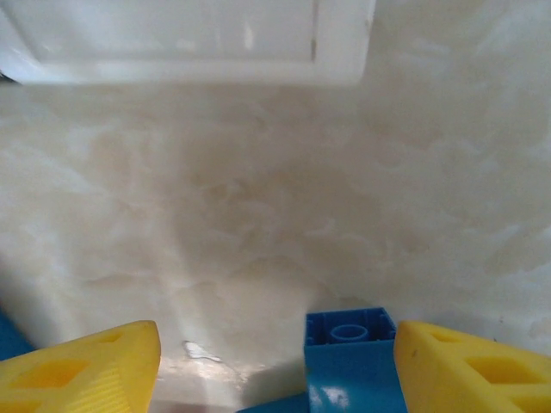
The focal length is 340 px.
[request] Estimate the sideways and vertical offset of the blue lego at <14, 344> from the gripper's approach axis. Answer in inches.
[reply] left: 4.4 inches, down: 1.7 inches
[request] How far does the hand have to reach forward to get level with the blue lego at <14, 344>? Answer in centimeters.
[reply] approximately 3.6 centimeters
